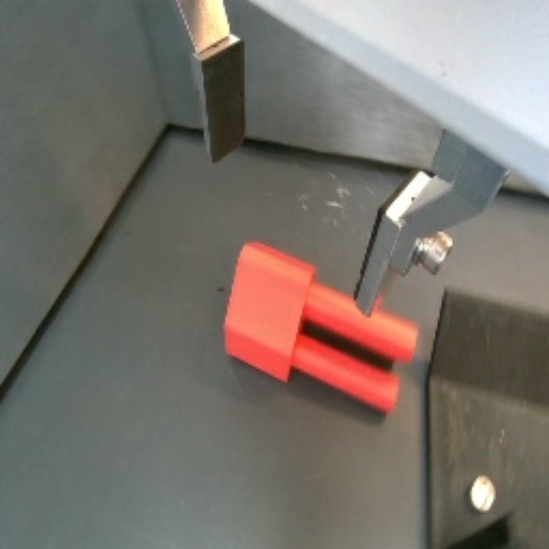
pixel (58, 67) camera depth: 26 cm
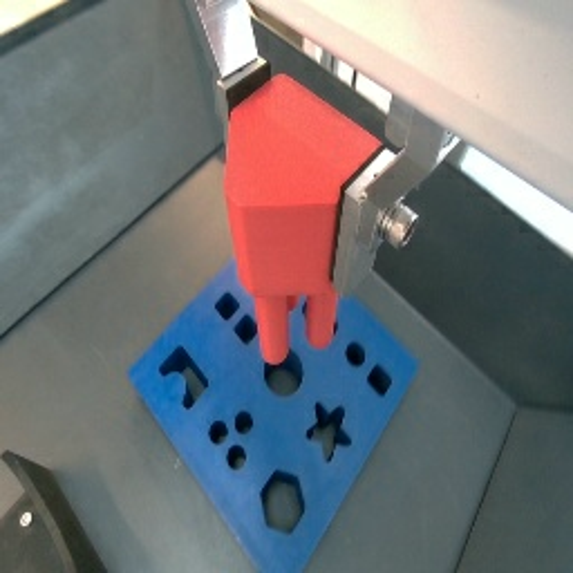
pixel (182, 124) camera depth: 54 cm
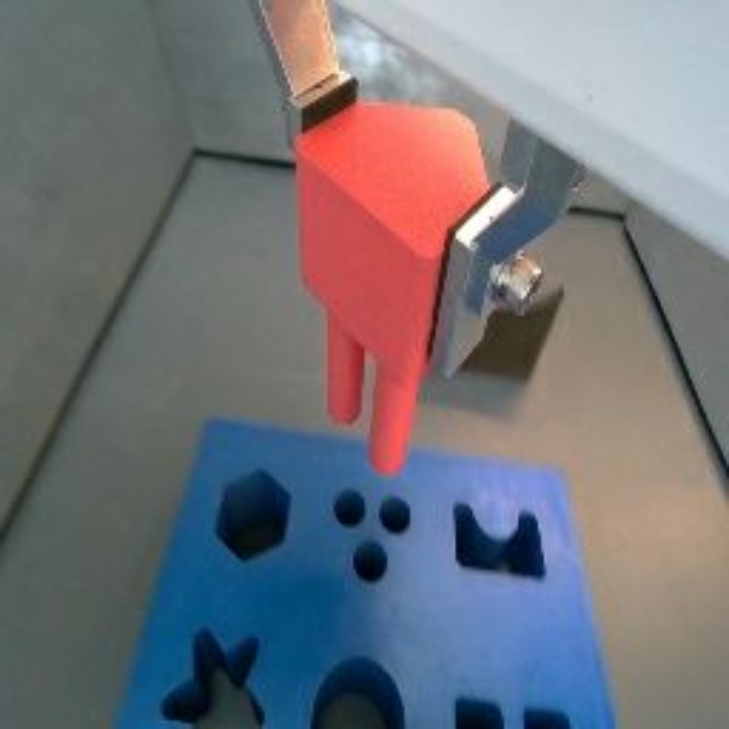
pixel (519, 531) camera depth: 27 cm
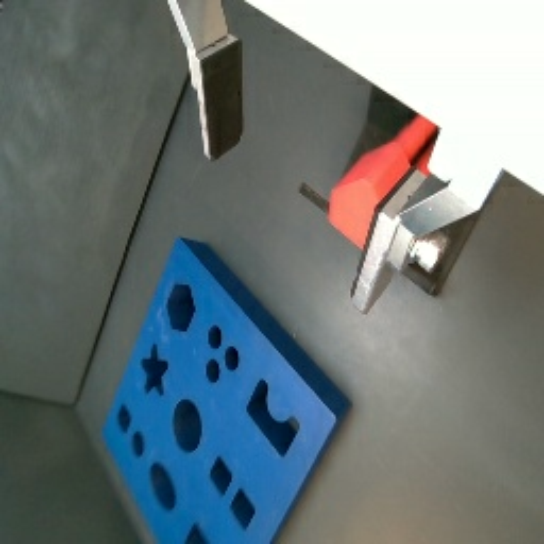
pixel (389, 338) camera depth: 31 cm
